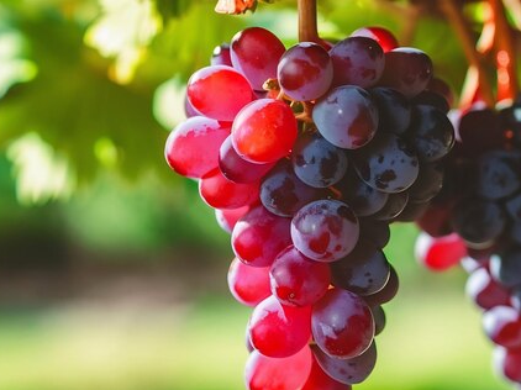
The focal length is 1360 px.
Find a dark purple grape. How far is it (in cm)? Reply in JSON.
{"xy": [346, 117], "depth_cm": 40.5}
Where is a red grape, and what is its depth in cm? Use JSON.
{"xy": [277, 375], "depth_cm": 43.6}
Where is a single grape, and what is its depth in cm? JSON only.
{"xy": [342, 325], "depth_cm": 41.3}
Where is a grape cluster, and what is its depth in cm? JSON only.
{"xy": [314, 194], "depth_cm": 42.5}
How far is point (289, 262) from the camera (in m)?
0.416
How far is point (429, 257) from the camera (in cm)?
57.0
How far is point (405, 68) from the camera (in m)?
0.433
